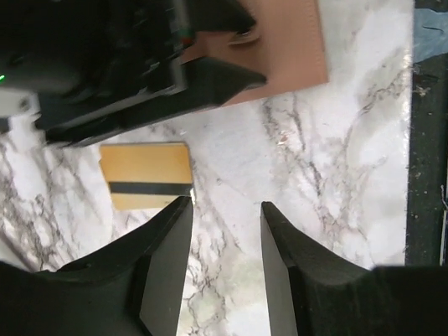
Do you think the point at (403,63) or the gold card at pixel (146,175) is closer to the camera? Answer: the point at (403,63)
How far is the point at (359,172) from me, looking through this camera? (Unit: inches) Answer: 9.8 inches
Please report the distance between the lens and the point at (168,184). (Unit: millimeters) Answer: 297 millimeters
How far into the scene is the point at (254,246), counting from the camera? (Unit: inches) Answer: 11.9 inches
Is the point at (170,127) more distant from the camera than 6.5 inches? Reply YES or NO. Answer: YES
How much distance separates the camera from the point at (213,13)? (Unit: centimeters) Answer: 18.7 centimeters
